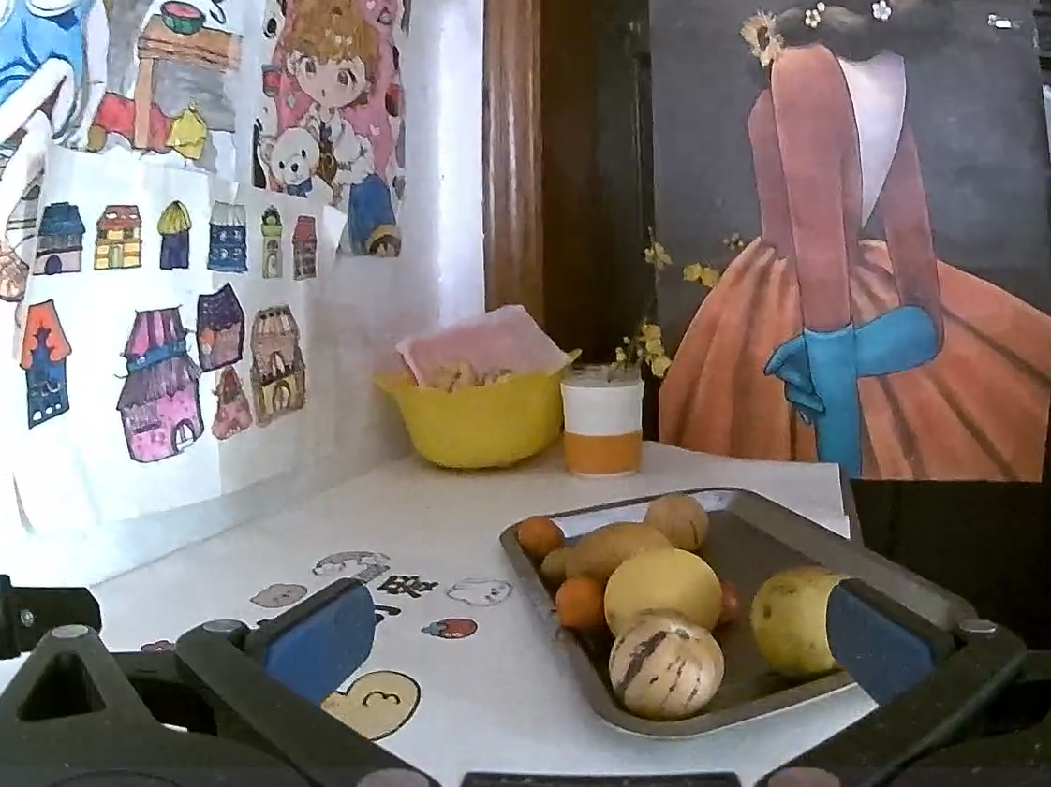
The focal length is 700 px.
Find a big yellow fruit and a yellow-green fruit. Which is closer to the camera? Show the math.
Big yellow fruit: pixel (660, 591), depth ~ 32.4 cm
Yellow-green fruit: pixel (790, 619), depth ~ 28.7 cm
Compare the depths: 28.7 < 32.4
Closer: yellow-green fruit
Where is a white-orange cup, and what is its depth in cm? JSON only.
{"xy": [602, 428], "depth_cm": 68.6}
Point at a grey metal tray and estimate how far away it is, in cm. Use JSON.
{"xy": [765, 538], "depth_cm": 48.7}
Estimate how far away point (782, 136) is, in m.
0.93
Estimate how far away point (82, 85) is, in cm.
34.5
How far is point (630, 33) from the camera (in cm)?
96.0
